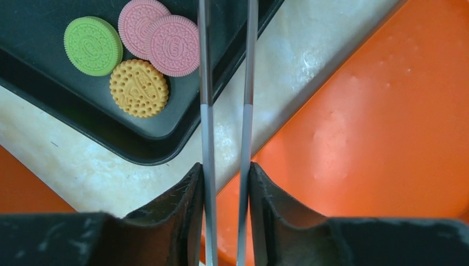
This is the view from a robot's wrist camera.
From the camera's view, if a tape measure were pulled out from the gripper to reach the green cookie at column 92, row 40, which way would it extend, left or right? Left.
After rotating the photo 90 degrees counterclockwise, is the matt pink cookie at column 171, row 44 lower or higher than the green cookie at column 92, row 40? Higher.
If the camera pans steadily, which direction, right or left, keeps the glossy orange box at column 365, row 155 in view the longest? Right.
